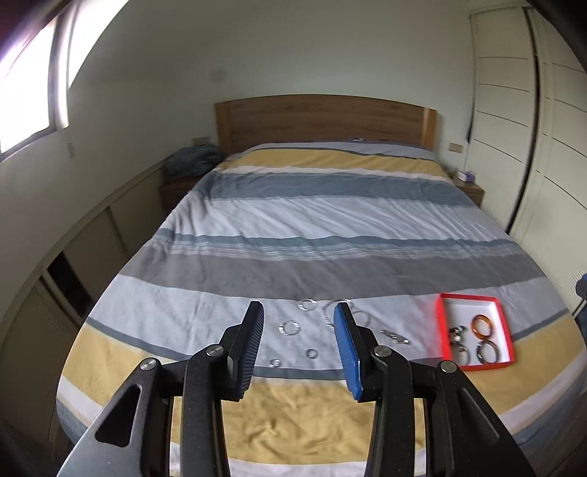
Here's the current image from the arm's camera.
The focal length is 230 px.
- the spot at pixel (x=400, y=146) depth from viewpoint: 5 feet
- closest to lens, the spot at pixel (x=368, y=278) or the spot at pixel (x=304, y=84): the spot at pixel (x=368, y=278)
- estimated depth of the spot at pixel (x=218, y=112): 5 feet
- the spot at pixel (x=225, y=97) depth from viewpoint: 5 feet
- dist the spot at pixel (x=225, y=97) to the spot at pixel (x=304, y=84): 2 feet
